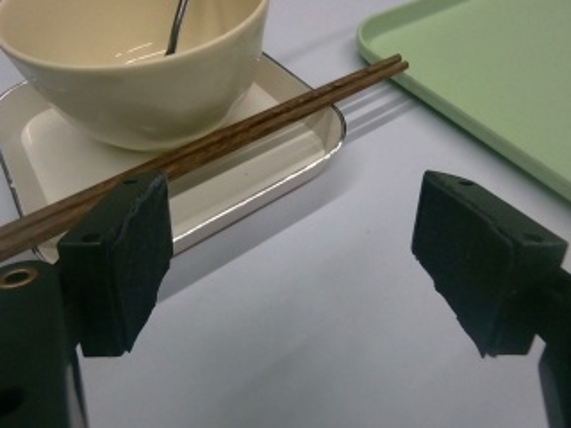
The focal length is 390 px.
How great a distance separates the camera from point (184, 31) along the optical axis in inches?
9.11

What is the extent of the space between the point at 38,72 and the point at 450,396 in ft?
0.620

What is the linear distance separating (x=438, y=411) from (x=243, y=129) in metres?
0.136

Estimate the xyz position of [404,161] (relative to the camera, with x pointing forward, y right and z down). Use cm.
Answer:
(20.2, 6.1, -2.7)

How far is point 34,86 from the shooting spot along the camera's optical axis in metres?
0.156

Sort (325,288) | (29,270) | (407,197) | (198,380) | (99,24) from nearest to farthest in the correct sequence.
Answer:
(29,270), (198,380), (325,288), (407,197), (99,24)

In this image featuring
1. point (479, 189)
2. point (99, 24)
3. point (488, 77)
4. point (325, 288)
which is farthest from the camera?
point (488, 77)

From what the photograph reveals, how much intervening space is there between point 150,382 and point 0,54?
275 mm

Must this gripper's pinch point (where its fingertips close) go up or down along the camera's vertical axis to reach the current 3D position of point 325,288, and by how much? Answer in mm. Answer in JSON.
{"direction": "down", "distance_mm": 34}

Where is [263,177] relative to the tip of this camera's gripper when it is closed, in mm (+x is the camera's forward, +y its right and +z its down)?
(85, -12, -14)

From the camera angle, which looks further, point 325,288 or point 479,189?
point 325,288

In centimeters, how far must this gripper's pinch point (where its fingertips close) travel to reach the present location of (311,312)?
6.1

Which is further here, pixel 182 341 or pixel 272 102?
pixel 272 102

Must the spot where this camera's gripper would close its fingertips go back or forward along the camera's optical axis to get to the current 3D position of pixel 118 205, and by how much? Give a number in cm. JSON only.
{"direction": "back", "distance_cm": 2.5}

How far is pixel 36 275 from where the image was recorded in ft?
0.221

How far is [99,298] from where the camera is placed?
7.1cm

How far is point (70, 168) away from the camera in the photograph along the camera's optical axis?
0.646ft

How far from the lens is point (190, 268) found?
163 millimetres

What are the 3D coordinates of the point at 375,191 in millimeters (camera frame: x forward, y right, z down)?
(189, 43, -11)

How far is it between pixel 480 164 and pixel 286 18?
0.187 metres

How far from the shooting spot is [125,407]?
129 mm

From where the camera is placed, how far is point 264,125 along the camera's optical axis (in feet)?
0.602

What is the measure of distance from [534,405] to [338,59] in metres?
0.217

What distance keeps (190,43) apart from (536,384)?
240 mm

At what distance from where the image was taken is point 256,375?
0.446ft

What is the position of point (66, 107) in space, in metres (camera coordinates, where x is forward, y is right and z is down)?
(0.159, -0.092, -0.045)

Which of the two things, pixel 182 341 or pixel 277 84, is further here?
pixel 277 84
